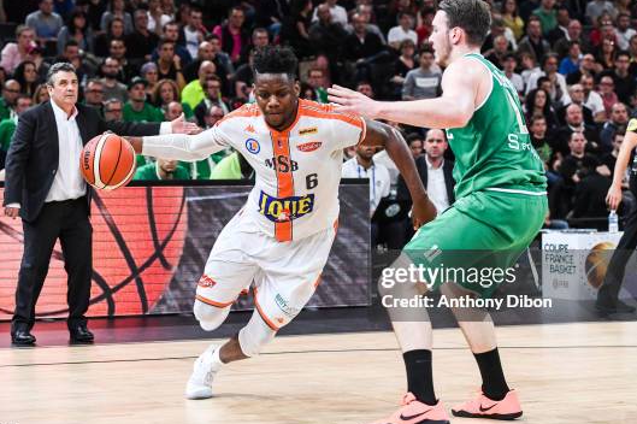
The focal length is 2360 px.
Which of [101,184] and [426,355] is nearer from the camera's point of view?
[426,355]

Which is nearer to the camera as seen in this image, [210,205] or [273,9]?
[210,205]

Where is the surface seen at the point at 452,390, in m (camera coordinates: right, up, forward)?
(0.80, -1.07, 14.10)

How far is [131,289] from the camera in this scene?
21881 millimetres

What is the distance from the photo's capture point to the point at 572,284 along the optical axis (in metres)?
25.0

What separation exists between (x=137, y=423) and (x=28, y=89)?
16.9 meters

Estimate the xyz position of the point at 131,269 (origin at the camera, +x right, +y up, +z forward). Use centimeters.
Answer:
(-173, -53, 2186)

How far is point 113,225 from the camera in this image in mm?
21956

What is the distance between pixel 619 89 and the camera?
123 feet

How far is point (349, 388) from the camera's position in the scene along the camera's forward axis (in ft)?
46.7

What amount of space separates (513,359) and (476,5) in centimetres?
556

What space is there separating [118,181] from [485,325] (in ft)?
8.91

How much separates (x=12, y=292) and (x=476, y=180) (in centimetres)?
1029

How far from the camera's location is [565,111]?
34.1 m

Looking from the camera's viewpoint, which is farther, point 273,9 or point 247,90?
point 273,9

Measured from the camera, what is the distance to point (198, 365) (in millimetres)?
13475

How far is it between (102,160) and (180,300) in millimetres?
8625

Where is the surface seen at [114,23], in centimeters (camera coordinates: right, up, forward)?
(-273, 253, 3166)

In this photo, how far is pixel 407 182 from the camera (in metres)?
12.3

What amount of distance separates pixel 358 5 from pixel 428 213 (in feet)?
85.3

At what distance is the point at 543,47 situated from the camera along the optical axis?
39.3m

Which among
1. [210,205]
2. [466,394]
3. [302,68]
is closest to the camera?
[466,394]

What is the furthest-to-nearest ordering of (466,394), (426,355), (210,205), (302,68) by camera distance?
(302,68) → (210,205) → (466,394) → (426,355)
